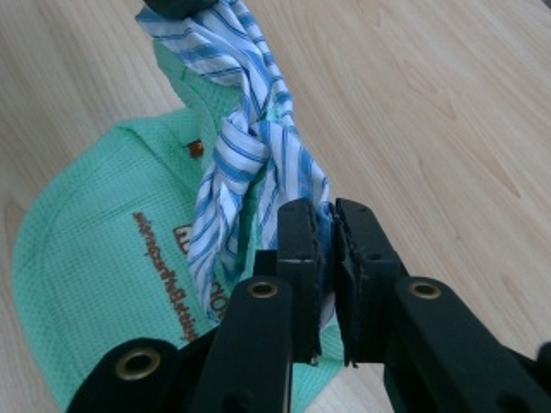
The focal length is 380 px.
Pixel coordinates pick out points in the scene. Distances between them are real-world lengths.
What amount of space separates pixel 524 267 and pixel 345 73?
177mm

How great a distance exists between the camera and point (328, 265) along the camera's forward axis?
8.8 cm

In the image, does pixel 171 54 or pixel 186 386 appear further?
pixel 171 54

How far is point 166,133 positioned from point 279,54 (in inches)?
4.14

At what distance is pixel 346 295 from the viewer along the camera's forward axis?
0.254 feet

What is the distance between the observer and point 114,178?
0.689ft

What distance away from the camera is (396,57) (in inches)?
11.23

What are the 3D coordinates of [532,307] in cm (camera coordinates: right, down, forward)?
(15.5, 6.1, 21.7)

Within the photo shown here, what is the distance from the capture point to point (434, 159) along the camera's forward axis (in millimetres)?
251

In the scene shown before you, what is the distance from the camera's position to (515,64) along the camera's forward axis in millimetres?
303

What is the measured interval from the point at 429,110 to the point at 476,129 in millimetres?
37

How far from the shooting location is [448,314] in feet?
0.201

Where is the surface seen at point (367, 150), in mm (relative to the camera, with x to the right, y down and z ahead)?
(61, -37, 246)

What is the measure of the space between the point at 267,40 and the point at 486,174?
7.17 inches

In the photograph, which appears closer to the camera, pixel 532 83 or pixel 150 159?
pixel 150 159

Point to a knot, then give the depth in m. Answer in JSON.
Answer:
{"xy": [248, 143], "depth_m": 0.099}

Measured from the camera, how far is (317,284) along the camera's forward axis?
2.89 inches

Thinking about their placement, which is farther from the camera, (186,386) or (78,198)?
(78,198)
